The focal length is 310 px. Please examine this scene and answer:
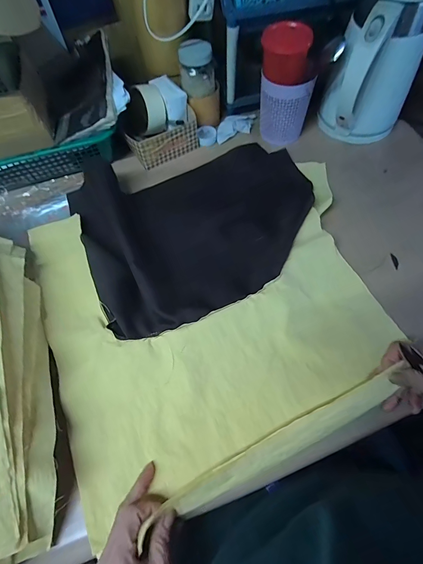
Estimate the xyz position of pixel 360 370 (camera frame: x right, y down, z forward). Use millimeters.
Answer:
(195, 115, 404)

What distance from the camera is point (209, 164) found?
0.590m

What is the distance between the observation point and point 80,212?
1.672 ft

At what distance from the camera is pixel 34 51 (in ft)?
1.876

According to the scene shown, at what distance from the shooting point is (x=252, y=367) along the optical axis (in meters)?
0.411

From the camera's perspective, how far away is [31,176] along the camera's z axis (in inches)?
22.02

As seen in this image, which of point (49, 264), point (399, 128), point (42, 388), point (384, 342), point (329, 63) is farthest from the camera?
point (399, 128)

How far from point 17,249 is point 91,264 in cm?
11.0

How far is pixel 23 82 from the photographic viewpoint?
48.8 centimetres

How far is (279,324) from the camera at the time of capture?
1.413 ft

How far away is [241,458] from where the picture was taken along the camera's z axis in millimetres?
333

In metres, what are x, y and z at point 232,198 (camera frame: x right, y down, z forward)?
(0.036, -0.146, 0.540)

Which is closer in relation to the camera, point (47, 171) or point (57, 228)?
point (57, 228)

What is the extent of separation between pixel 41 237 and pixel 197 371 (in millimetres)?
334

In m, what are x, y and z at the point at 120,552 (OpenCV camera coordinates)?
(-0.083, 0.247, 0.283)

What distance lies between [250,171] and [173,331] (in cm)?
32.7

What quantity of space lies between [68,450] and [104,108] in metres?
0.510

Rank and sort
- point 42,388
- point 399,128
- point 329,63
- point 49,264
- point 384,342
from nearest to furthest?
point 42,388, point 384,342, point 49,264, point 329,63, point 399,128

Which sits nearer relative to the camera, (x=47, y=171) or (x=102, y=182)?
(x=102, y=182)

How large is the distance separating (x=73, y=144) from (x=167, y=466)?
512mm

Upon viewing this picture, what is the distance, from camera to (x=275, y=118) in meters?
0.571

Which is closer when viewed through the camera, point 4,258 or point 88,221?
point 4,258

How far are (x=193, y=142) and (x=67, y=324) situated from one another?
0.412 m
